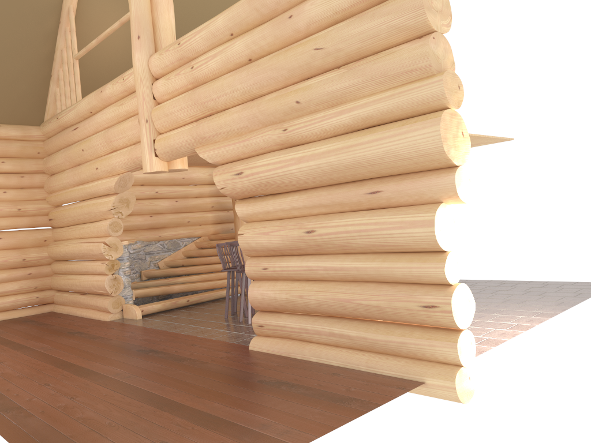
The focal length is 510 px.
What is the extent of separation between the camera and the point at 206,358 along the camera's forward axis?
6.31 meters

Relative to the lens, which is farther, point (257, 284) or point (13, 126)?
point (13, 126)

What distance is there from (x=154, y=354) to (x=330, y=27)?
15.2 feet

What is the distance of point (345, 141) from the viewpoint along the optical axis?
5.30m

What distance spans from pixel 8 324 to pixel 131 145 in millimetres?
4880

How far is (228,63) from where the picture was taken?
684 cm

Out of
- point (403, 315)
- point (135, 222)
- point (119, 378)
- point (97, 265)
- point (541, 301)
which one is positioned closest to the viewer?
point (403, 315)

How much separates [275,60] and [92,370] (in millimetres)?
4335

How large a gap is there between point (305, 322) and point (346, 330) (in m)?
0.63

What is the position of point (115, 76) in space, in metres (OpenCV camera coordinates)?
(-4.40, -3.55, 12.53)

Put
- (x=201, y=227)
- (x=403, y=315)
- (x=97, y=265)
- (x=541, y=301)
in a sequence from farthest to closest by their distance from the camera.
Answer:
(x=201, y=227) > (x=97, y=265) > (x=541, y=301) > (x=403, y=315)

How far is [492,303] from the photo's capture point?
8180 millimetres

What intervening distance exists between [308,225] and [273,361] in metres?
1.62

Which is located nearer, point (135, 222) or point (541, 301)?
point (541, 301)

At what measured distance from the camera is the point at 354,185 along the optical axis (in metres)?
5.42

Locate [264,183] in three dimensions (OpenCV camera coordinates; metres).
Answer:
(-0.38, -0.47, 6.25)

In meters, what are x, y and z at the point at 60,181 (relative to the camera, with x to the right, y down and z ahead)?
(-5.17, -0.87, 11.28)

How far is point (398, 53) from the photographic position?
4.79 meters

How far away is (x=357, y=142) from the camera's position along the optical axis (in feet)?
16.9

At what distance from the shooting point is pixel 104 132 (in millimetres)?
9521

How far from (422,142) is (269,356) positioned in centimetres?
313

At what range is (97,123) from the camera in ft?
32.4
